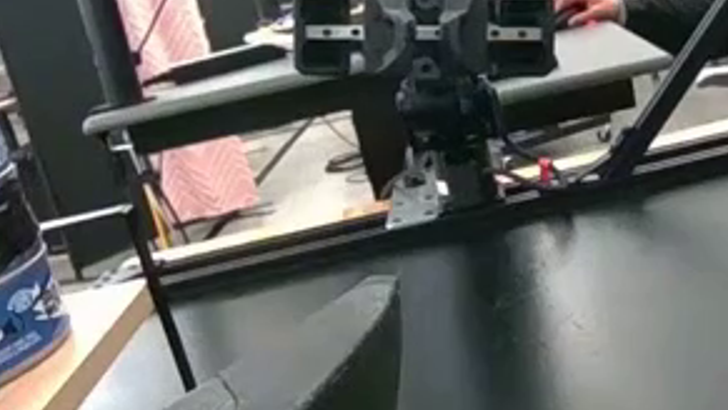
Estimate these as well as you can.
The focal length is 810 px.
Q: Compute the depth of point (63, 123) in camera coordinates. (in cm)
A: 363.6
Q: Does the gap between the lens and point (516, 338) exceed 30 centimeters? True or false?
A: true
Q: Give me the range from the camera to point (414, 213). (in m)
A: 0.796
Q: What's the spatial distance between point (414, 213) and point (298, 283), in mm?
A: 130
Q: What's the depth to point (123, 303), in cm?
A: 35.3
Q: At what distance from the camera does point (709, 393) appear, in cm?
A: 41.4
